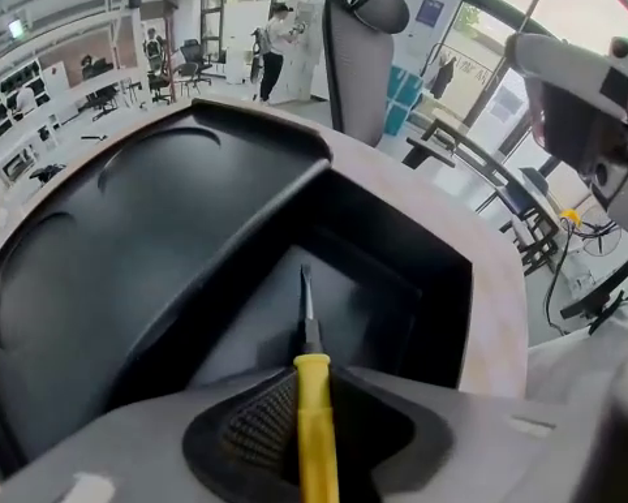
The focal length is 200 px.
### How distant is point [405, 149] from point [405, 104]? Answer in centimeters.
63.7 centimeters

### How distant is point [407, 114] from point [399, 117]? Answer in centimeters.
12.5 centimeters

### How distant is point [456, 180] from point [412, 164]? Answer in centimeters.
245.6 centimeters

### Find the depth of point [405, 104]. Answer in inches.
90.8 inches

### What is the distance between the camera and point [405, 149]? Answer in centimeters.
256.4 centimeters

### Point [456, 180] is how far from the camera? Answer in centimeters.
257.5 centimeters

